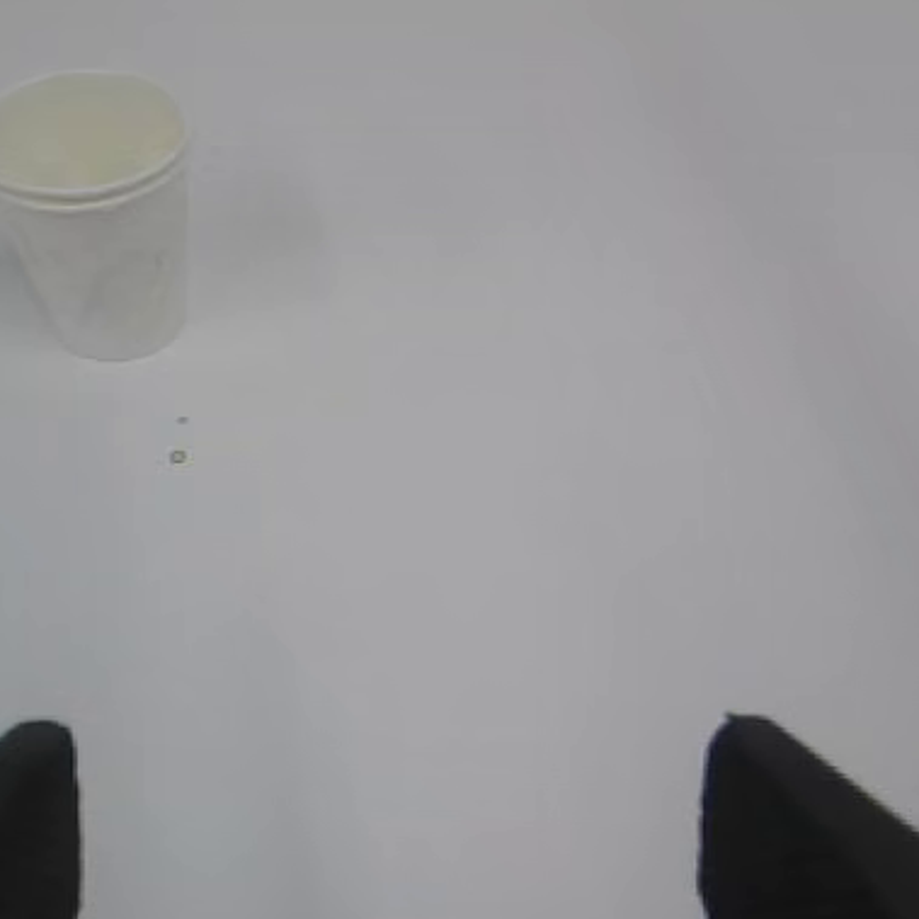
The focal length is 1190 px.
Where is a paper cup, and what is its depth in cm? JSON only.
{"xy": [83, 217], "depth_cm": 40.4}
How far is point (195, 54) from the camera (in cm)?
59.1
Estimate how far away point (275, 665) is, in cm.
39.1
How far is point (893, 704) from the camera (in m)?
0.383
